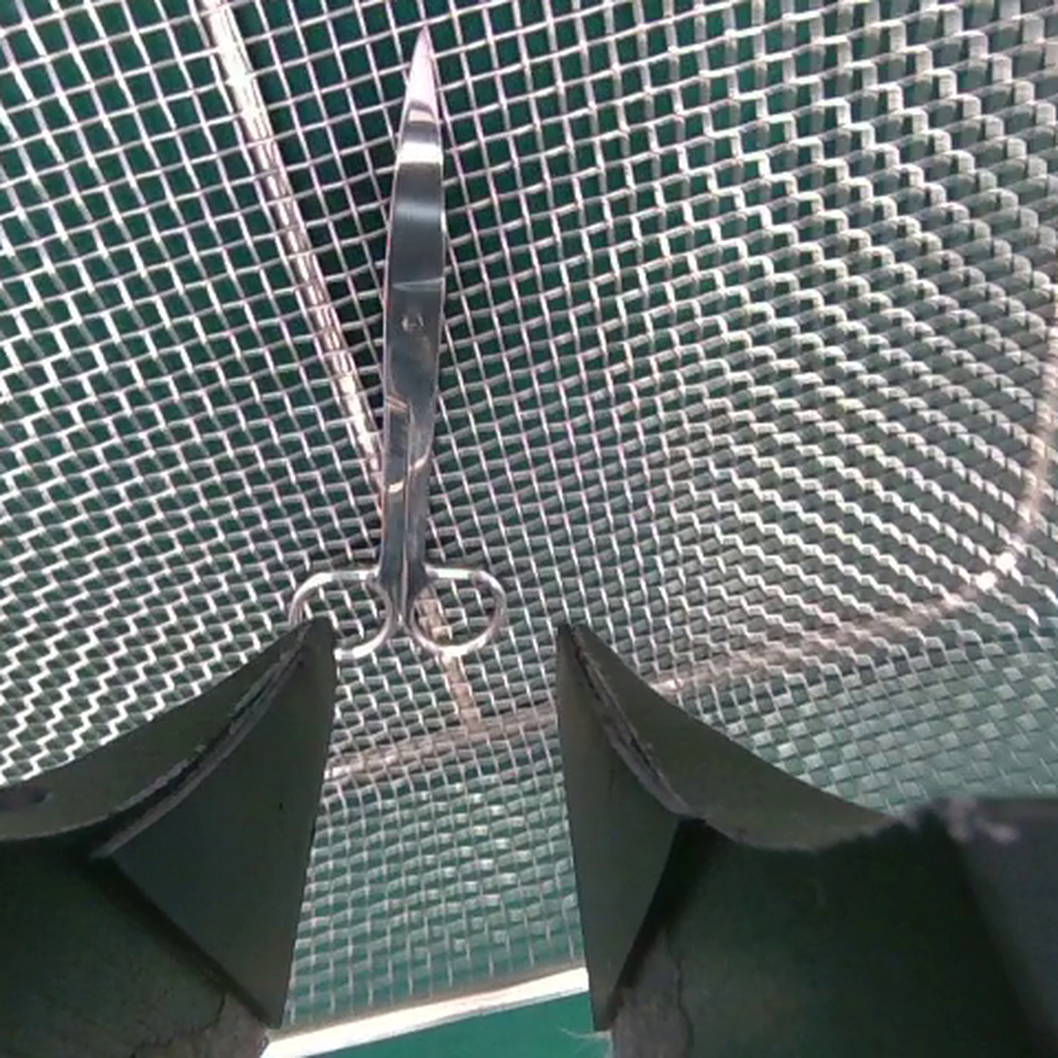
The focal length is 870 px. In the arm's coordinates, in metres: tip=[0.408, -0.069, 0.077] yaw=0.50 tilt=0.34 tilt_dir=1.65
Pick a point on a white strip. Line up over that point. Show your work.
White strip: pixel (382, 1026)
Where the gripper would land: (424, 479)
Offset right in the image: about -0.018 m
Offset up in the image: about -0.111 m
Image right, in the arm's axes = (cos(yaw), sin(yaw)) = (cos(0.50), sin(0.50)) = (0.878, 0.479)
Image up, in the arm's axes = (-sin(yaw), cos(yaw)) = (-0.479, 0.878)
Move = offset right * image right + offset up * image up = -0.018 * (0.878, 0.479) + (-0.111) * (-0.479, 0.878) = (0.037, -0.106) m
New position = tip + move = (0.408, -0.069) + (0.037, -0.106) = (0.445, -0.175) m
Distance to move = sqrt(0.037^2 + (-0.106)^2) = 0.112 m
Lined up before the move (within 0.02 m)? 0.112 >= 0.02, so no
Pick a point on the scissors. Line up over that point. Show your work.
Scissors: pixel (402, 574)
Where the gripper would land: (424, 479)
Offset right in the image: about -0.007 m
Offset up in the image: about -0.027 m
Image right, in the arm's axes = (cos(yaw), sin(yaw)) = (cos(0.50), sin(0.50)) = (0.878, 0.479)
Image up, in the arm's axes = (-sin(yaw), cos(yaw)) = (-0.479, 0.878)
Move = offset right * image right + offset up * image up = -0.007 * (0.878, 0.479) + (-0.027) * (-0.479, 0.878) = (0.007, -0.027) m
New position = tip + move = (0.408, -0.069) + (0.007, -0.027) = (0.415, -0.096) m
Distance to move = sqrt(0.007^2 + (-0.027)^2) = 0.028 m
Lined up before the move (within 0.02 m)? 0.028 >= 0.02, so no
